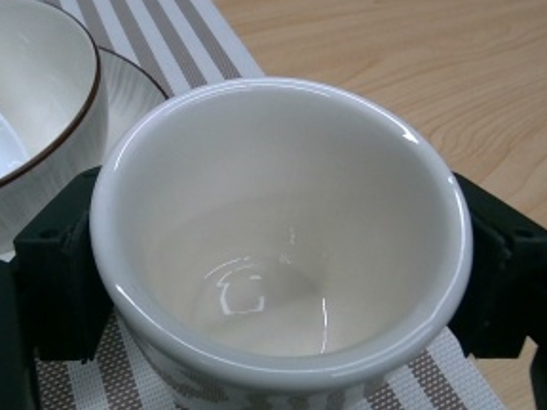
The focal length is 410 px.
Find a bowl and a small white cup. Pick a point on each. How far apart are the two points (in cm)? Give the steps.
Bowl: at (27, 48), depth: about 17.8 cm
Small white cup: at (282, 228), depth: about 12.4 cm
Offset across the image: about 12.9 cm
Depth offset = 17.8 - 12.4 = 5.4 cm
Straight-line distance = sqrt(offset across the image^2 + depth offset^2) = sqrt(12.9^2 + 5.4^2) = 14.0 cm
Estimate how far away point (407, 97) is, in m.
0.261
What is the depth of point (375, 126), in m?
0.094
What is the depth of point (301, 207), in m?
0.117
